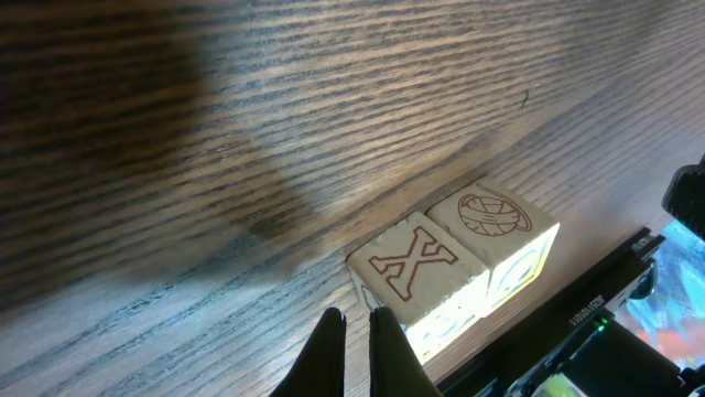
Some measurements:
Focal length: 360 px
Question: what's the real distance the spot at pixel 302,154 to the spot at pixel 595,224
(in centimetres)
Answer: 25.0

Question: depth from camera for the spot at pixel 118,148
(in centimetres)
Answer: 5.9

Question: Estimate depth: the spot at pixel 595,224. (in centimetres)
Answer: 25.0

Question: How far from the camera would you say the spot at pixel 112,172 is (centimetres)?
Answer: 6.1

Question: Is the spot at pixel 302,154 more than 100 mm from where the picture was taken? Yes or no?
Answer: no

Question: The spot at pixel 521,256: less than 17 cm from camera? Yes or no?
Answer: yes

